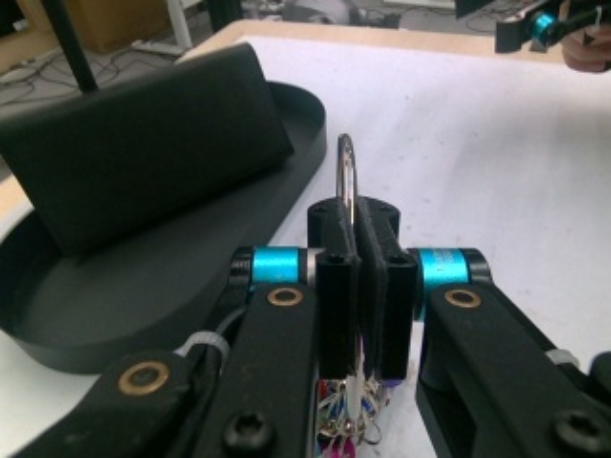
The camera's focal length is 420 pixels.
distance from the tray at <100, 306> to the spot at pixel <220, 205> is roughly 11.0 cm
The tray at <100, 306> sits 26.1 cm from the camera.
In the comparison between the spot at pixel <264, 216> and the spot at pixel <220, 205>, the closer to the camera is the spot at pixel <264, 216>.
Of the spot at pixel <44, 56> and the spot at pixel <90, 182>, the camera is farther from the spot at pixel <44, 56>.
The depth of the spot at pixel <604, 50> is 29.6 cm.
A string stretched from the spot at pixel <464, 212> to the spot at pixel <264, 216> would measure 14.3 cm.
